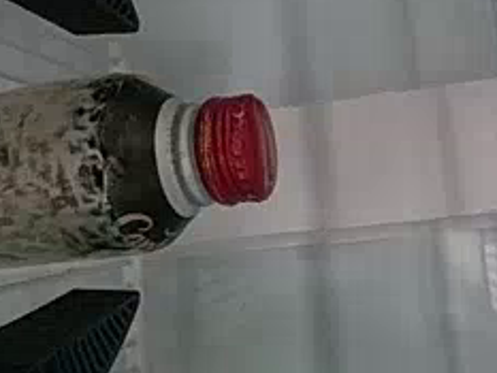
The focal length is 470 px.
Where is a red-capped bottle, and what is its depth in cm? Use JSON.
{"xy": [75, 167], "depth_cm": 14.0}
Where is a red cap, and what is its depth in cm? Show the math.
Pixel: (233, 133)
Opposite edges: (229, 99), (242, 200)
Size in the image = sqrt((242 - 229)^2 + (200 - 99)^2) = 102 px
Actual size: about 3.4 cm
Distance = focal length * actual size / size in the image = 470 * 3.4 / 102 = 15.7 cm
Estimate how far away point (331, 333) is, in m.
0.310
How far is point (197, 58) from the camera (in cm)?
33.7
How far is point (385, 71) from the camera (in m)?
0.315
